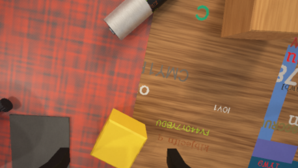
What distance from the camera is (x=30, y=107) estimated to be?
0.16 metres

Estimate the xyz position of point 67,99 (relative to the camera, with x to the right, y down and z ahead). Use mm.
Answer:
(-73, 14, 165)

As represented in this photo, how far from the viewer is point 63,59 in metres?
0.16

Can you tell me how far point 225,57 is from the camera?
0.563 feet

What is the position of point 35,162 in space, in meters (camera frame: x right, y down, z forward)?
(-0.107, 0.073, 0.168)

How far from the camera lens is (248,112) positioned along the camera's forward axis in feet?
0.59

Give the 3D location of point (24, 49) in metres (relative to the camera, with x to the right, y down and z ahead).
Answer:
(-0.108, -0.030, 0.156)

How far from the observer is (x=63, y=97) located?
0.538ft

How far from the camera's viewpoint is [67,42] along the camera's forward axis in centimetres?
15.8

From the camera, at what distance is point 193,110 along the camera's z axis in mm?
176

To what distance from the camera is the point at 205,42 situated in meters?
0.17

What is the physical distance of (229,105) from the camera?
0.585 ft
